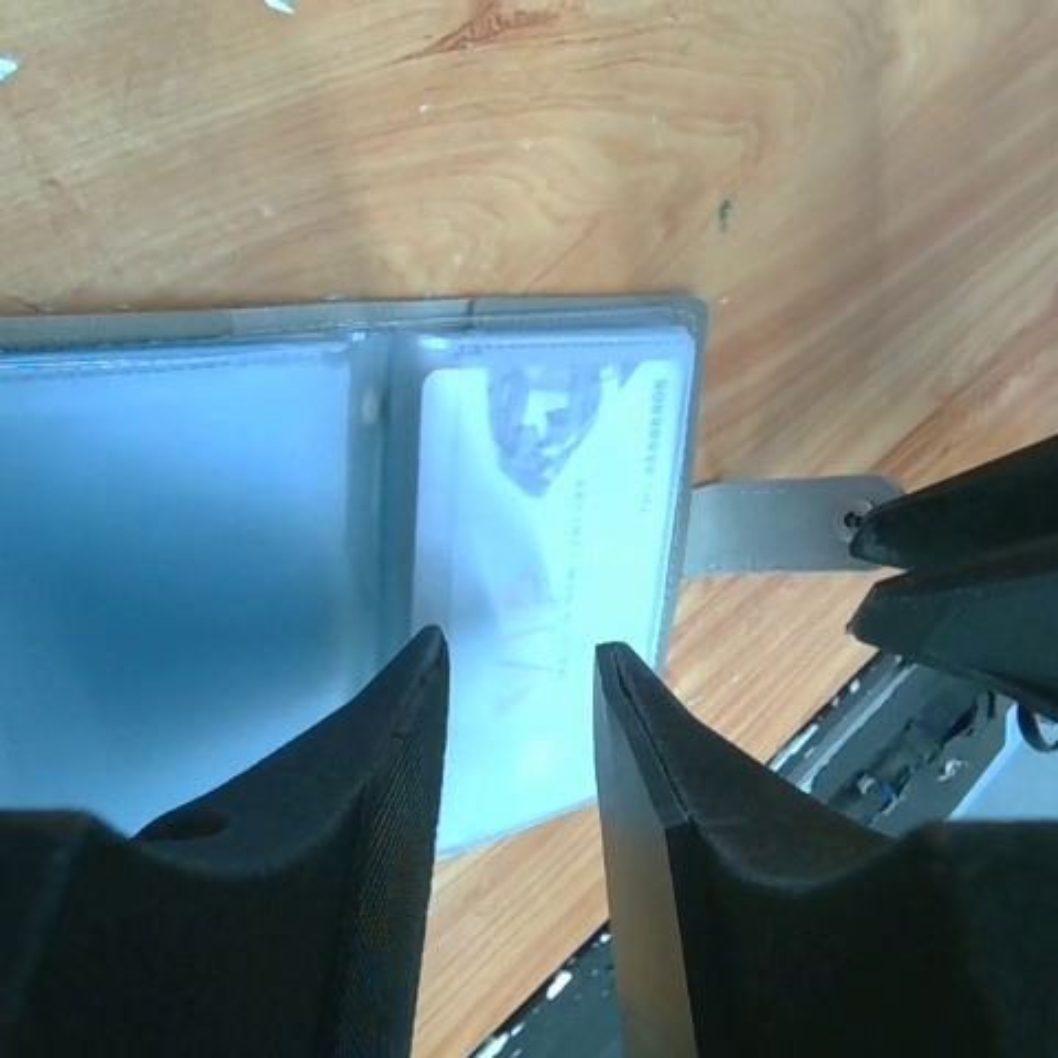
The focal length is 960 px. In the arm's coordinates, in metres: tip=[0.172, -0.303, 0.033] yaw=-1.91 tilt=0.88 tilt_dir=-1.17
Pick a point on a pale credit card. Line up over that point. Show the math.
Pale credit card: at (549, 497)
Where the gripper would land: (471, 630)
Gap right in the image ≈ 0.016 m
Gap up in the image ≈ 0.021 m
Image right, in the arm's axes = (cos(yaw), sin(yaw)) = (cos(-1.91), sin(-1.91)) = (-0.333, -0.943)
Image up, in the arm's axes = (-sin(yaw), cos(yaw)) = (0.943, -0.333)
Move = gap right × image right + gap up × image up = 0.016 × (-0.333, -0.943) + 0.021 × (0.943, -0.333) = (0.014, -0.022) m
Goal = tip + move = (0.172, -0.303) + (0.014, -0.022) = (0.186, -0.325) m
Length of the move = √(0.014² + (-0.022)²) = 0.026 m
Already lined up (within 0.02 m)? 0.026 ≥ 0.02, so no
